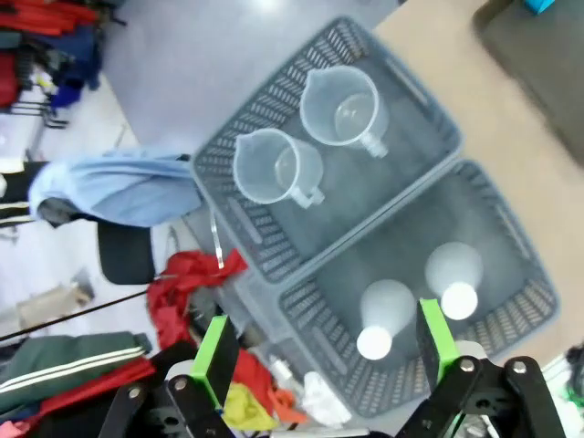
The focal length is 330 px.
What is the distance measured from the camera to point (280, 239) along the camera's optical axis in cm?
52.3

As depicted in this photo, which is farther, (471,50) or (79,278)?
(79,278)

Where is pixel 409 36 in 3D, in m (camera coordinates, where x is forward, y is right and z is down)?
(0.429, 0.174, -0.285)

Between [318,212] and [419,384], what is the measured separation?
0.968ft

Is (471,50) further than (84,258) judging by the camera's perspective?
No

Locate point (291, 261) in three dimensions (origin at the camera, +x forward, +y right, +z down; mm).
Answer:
(502, -5, 57)

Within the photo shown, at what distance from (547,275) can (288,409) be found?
141.5 centimetres

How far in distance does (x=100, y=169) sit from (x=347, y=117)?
3.426 feet

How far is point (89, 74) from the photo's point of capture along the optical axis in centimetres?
205.9

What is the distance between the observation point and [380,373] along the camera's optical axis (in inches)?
19.32

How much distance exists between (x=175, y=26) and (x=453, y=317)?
2140mm

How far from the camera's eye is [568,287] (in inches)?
14.66

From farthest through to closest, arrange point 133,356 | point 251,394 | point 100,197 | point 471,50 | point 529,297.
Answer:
1. point 251,394
2. point 100,197
3. point 133,356
4. point 471,50
5. point 529,297

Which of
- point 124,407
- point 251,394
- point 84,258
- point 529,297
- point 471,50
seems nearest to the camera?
point 124,407

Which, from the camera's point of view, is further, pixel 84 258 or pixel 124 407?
pixel 84 258

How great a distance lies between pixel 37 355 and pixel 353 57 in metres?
1.150

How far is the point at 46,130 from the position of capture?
2520 mm

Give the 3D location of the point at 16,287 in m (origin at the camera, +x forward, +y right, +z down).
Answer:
(3.118, -3.564, 0.817)

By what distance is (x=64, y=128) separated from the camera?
233.8 cm

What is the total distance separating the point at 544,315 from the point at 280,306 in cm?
33.5

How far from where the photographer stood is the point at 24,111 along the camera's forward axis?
2396 mm

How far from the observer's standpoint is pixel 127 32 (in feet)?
6.285

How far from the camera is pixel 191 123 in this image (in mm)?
1728
